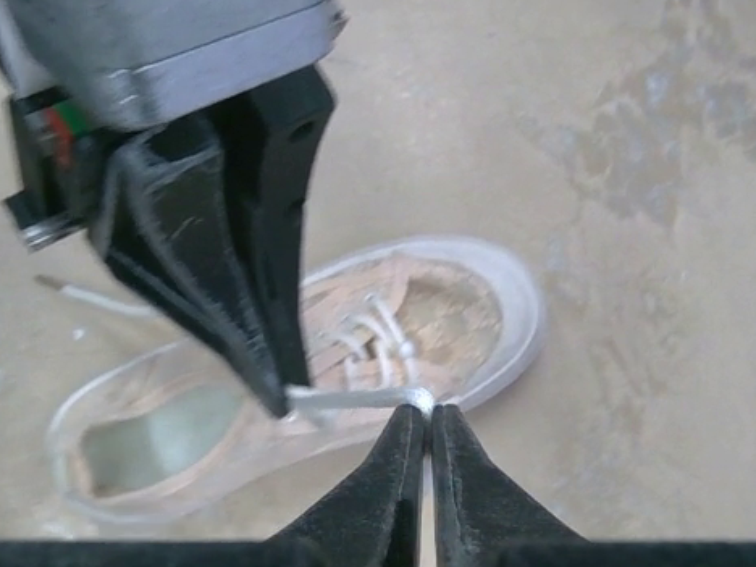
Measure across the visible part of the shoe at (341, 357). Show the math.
True size ≈ 22.8 cm
Endpoints: (52, 464), (537, 285)
Size in pixels = √((537 - 52)² + (464 - 285)²) = 517 px
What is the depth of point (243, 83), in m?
0.114
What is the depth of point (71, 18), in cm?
9.7
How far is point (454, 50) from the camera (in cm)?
41.5
